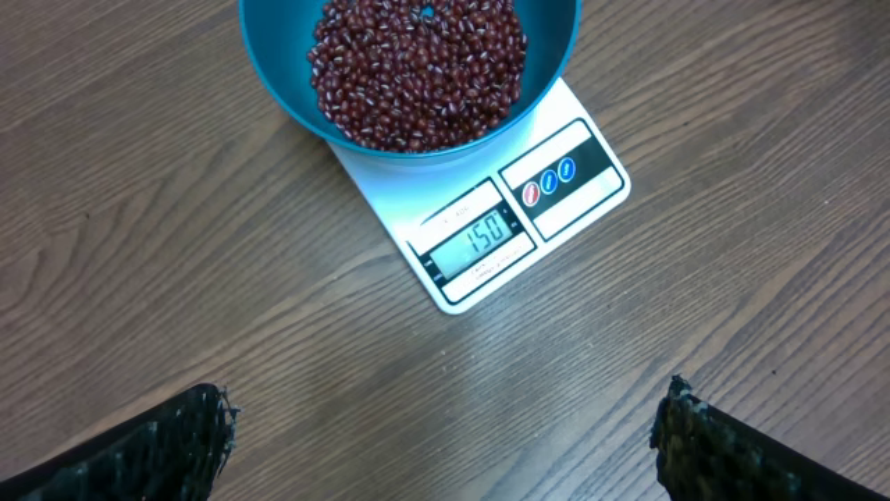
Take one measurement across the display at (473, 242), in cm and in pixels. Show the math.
Real size: about 5.2 cm
Opposite edges: (438, 266), (505, 221)
Apparent size = sqrt((505 - 438)^2 + (266 - 221)^2) = 81 px
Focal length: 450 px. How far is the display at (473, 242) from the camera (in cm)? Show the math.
Depth = focal length * real size / apparent size = 450 * 5.2 / 81 = 28.9 cm
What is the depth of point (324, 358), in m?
0.296
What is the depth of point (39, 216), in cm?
30.6
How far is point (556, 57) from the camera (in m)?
0.230
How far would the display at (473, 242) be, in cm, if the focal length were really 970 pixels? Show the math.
Depth = focal length * real size / apparent size = 970 * 5.2 / 81 = 62.3 cm
